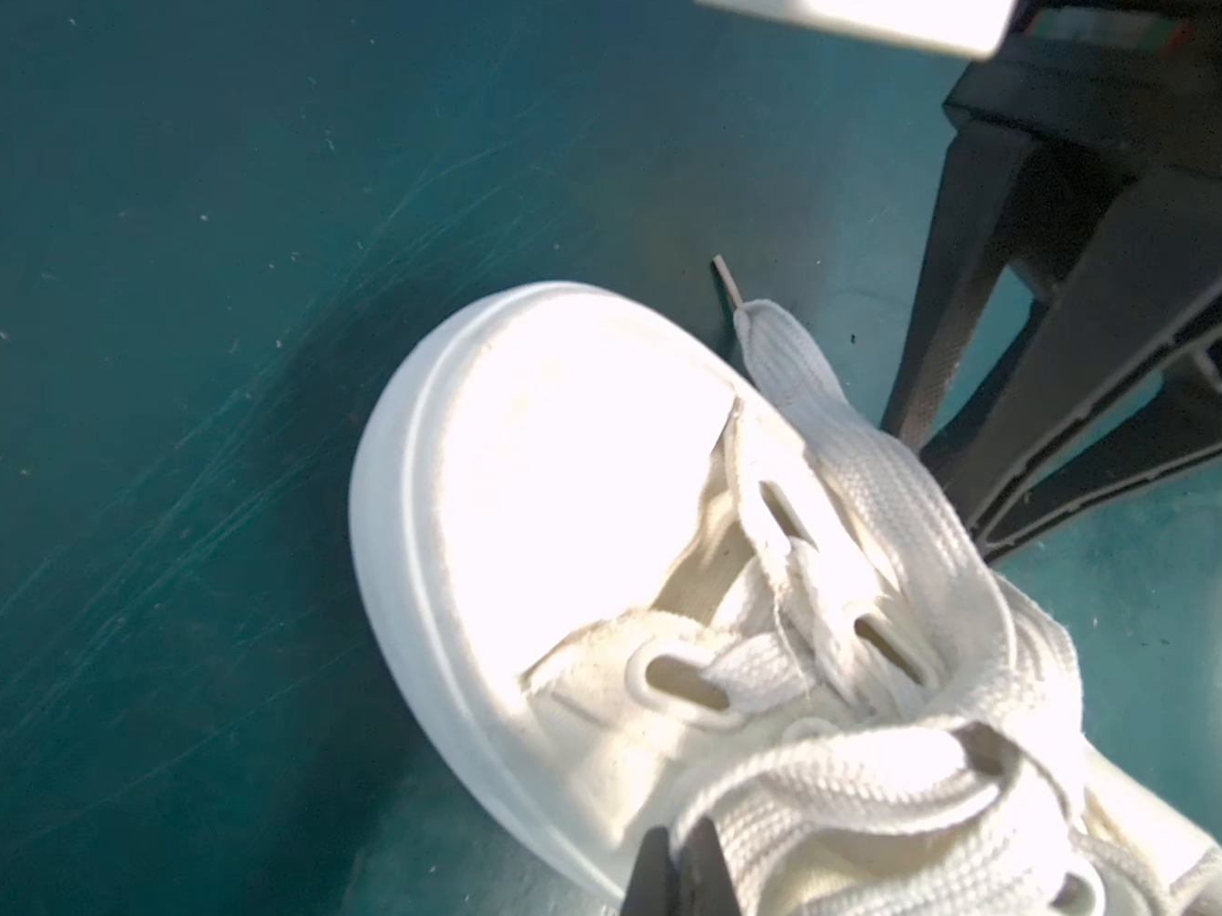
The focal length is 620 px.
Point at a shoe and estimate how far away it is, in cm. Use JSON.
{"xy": [692, 613], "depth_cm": 12.5}
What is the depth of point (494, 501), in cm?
11.1
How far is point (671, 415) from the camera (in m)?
0.127
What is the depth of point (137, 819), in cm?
11.0
